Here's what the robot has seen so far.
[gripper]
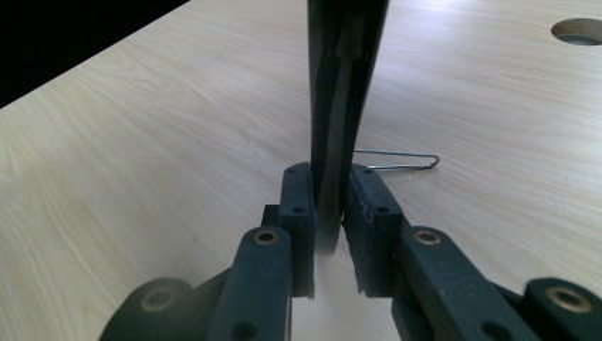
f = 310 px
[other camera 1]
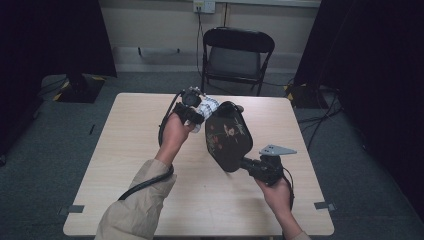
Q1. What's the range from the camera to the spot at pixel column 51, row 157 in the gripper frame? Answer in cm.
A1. 32.4 centimeters

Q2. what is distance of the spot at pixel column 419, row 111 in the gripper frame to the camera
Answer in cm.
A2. 26.2 centimeters

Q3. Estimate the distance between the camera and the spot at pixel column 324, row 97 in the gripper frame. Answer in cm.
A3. 6.9 centimeters

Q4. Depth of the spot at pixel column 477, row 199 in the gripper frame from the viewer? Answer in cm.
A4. 20.1 centimeters

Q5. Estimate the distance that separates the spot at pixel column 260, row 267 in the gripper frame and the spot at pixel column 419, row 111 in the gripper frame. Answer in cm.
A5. 23.9 centimeters

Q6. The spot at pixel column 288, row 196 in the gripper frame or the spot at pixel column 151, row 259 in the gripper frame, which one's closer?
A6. the spot at pixel column 288, row 196 in the gripper frame

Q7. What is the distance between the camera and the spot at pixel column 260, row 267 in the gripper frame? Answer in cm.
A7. 6.2 centimeters

